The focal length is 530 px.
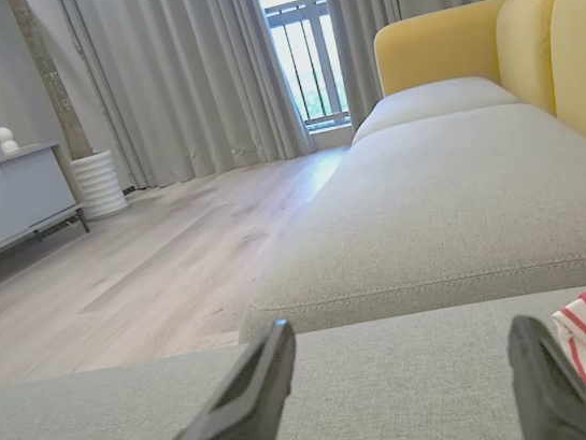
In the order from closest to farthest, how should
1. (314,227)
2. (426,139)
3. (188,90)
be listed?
(314,227), (426,139), (188,90)

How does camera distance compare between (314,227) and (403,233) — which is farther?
(314,227)

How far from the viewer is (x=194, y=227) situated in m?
2.626

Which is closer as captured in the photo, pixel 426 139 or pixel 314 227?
pixel 314 227

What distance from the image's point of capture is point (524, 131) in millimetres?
1024

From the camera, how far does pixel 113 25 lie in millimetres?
3897

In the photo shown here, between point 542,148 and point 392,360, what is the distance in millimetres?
658

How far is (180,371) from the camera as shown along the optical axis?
0.437 metres

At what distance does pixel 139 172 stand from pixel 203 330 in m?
2.914

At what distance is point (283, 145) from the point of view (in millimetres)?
3864

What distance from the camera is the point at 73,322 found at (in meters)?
1.819

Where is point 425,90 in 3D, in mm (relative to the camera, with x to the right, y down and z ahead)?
(551, -537, 2234)

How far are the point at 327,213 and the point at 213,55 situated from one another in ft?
10.550

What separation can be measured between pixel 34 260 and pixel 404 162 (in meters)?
2.355

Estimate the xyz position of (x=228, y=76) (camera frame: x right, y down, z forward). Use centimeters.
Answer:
(-40.6, -94.0, 383.5)

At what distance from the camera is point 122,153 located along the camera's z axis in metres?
4.144

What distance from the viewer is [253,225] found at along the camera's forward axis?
237.6cm

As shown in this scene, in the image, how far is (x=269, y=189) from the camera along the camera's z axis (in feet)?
9.759

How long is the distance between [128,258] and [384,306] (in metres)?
1.982

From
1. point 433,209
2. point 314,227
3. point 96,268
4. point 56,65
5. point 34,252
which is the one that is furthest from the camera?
point 56,65

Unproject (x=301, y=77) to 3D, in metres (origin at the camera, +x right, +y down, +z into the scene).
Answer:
(0.077, -0.971, 3.881)

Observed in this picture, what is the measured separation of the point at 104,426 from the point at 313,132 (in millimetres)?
3575

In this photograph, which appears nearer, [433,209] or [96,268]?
[433,209]
